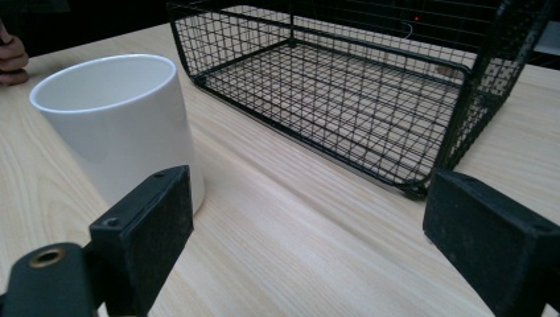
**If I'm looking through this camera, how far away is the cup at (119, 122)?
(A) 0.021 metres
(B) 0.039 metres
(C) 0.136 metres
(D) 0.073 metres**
C

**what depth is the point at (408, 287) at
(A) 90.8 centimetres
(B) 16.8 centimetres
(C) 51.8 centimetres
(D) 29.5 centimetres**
B

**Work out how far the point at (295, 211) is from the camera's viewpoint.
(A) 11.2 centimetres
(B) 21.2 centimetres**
B

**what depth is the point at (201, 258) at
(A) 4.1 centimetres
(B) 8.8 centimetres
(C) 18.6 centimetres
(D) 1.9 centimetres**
C

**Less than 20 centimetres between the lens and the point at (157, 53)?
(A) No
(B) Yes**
A

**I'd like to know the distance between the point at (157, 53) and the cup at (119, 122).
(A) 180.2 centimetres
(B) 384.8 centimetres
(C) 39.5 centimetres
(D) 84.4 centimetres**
C

